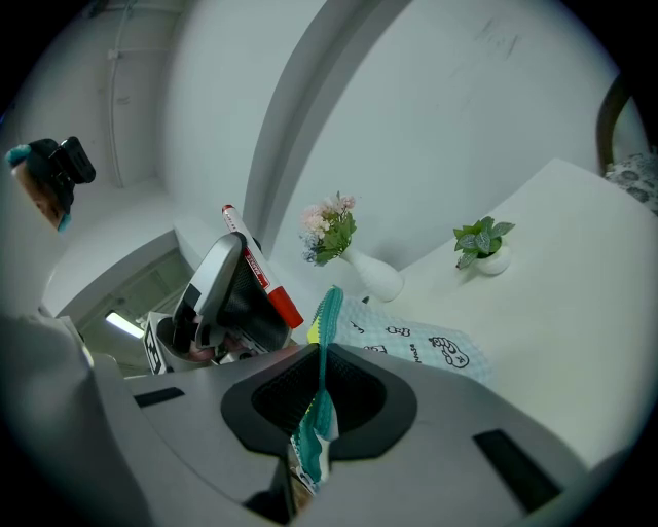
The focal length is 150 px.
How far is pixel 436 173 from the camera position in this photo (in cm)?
40.5

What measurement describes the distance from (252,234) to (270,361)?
3.185ft

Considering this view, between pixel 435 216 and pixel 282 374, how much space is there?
0.634 m

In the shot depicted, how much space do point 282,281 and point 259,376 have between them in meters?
1.001

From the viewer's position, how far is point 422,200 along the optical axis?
47.3cm

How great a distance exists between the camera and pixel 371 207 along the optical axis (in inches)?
22.47

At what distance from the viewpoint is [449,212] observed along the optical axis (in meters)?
0.446

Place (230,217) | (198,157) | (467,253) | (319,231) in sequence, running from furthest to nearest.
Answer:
(198,157), (319,231), (467,253), (230,217)

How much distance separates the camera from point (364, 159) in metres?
0.485

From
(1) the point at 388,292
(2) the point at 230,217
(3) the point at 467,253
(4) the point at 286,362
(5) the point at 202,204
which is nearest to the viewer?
(4) the point at 286,362

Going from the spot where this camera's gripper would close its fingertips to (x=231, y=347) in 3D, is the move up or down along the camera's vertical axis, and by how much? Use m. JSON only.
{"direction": "down", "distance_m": 0.036}

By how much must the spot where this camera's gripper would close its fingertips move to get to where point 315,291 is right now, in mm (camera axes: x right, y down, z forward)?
(-53, 111, 899)

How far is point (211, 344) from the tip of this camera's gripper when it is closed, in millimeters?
106

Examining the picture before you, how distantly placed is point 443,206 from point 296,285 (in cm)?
91.5

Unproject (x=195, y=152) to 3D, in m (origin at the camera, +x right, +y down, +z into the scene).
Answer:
(-0.758, -0.673, 0.636)

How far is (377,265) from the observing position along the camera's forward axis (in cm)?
42.2

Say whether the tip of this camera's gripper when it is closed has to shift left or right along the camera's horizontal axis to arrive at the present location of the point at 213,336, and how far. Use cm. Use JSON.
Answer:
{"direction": "left", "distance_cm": 9.9}

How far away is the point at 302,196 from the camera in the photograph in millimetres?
678

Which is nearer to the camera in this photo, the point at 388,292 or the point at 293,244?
the point at 388,292

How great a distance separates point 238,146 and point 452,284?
854mm

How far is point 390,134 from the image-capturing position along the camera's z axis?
0.403 meters

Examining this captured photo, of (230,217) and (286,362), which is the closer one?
(286,362)

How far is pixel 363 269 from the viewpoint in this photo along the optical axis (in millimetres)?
428

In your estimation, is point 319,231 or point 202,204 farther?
point 202,204

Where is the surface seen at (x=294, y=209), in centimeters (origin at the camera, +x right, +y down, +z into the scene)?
(-14.7, -28.3, 73.6)

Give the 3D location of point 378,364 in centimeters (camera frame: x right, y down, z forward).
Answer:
(2.9, 5.3, 7.3)

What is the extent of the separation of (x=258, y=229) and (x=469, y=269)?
101.3 cm
